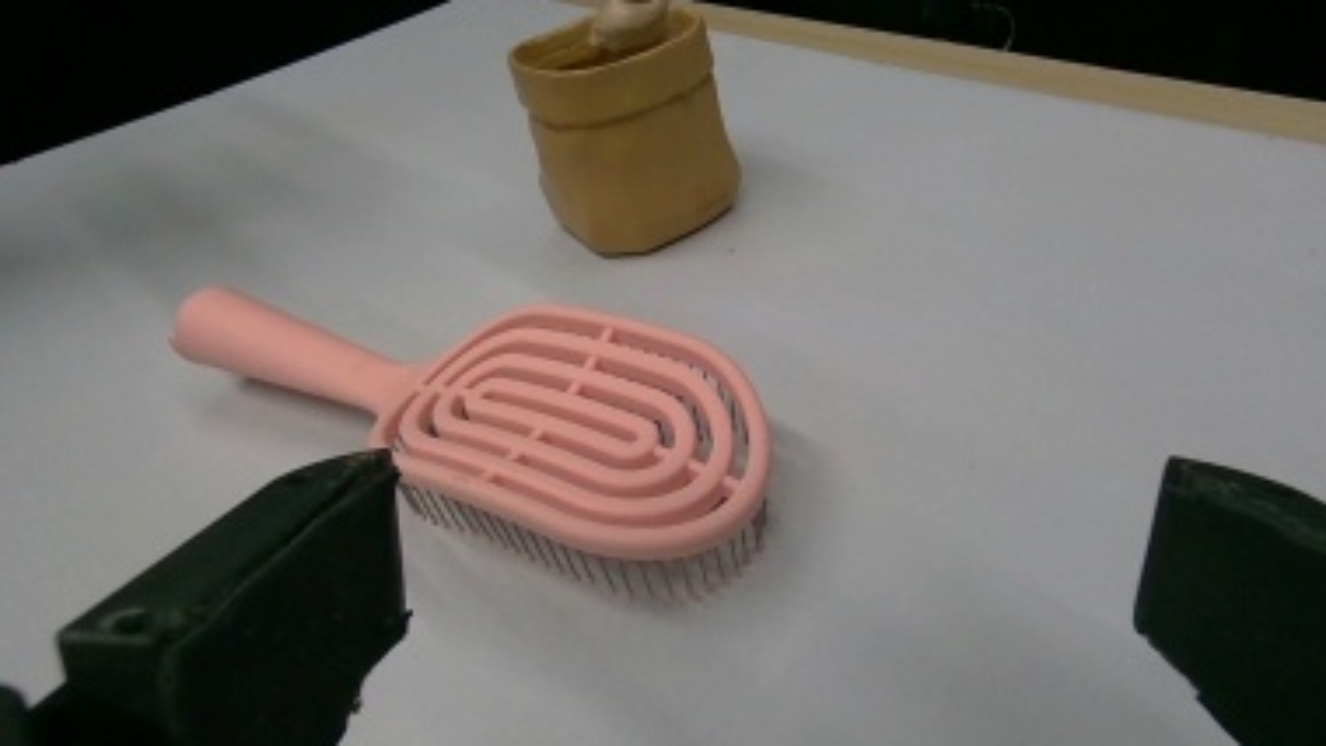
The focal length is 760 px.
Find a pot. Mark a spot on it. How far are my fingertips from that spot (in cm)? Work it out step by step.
Where the fingertips would meet: at (751, 461), depth ~ 11.2 cm
Pot: at (631, 145), depth ~ 28.6 cm
Ahead = object depth - fingertip depth = 28.6 - 11.2 = 17.4 cm
Right of the fingertips ~ -3.1 cm
Down from the fingertips ~ -10.8 cm
Distance = sqrt(ahead**2 + right**2 + down**2) = sqrt(17.4**2 + (-3.1)**2 + (-10.8)**2) = 20.7 cm
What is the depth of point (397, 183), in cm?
40.1
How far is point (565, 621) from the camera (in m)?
0.198
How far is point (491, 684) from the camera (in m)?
0.188
